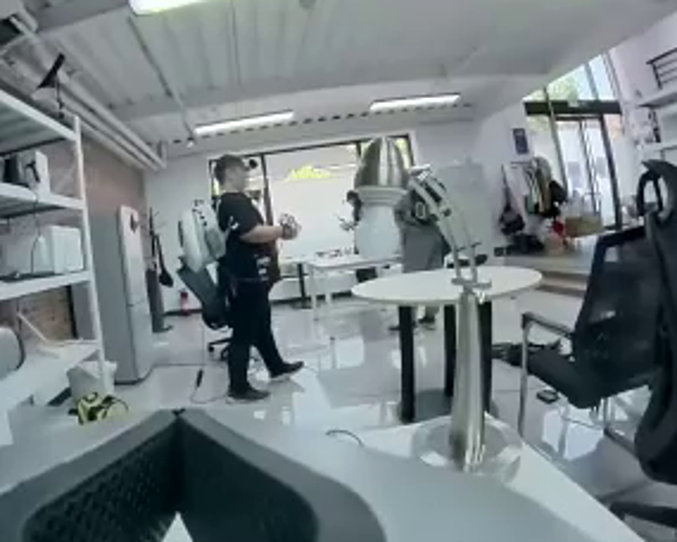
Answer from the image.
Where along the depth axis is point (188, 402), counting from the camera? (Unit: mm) 2345mm
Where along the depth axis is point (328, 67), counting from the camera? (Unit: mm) 3745mm
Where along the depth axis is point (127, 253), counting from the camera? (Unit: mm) 2486mm
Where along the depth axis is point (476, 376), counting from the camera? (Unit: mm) 496mm
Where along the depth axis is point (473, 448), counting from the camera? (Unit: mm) 494mm
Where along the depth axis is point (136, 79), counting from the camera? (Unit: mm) 2861mm
